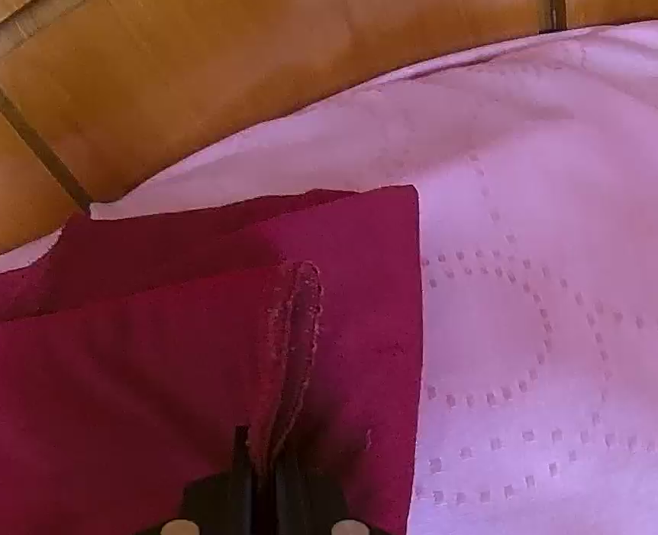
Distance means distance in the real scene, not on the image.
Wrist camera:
Q: So how far is the spot at <488, 76> from the spot at <126, 285>?
A: I'd say 225 mm.
Q: Which one is more in the foreground, the spot at <174, 530> or the spot at <389, 191>?
A: Going with the spot at <174, 530>.
Q: How much distance separates the camera from the spot at <480, 151>?
A: Around 211 mm.
Q: If you measured straight from the spot at <382, 56> to the spot at <389, 191> with a ruler, what would you get?
A: It's about 163 mm.
Q: Out of the spot at <327, 413> and the spot at <382, 56>, which one is the farther away?
A: It would be the spot at <382, 56>.
Q: For this image, is the spot at <488, 76> less than 400 mm away from the camera?
A: yes
Q: Camera-to-spot at <126, 285> range?
A: 194 mm or so.
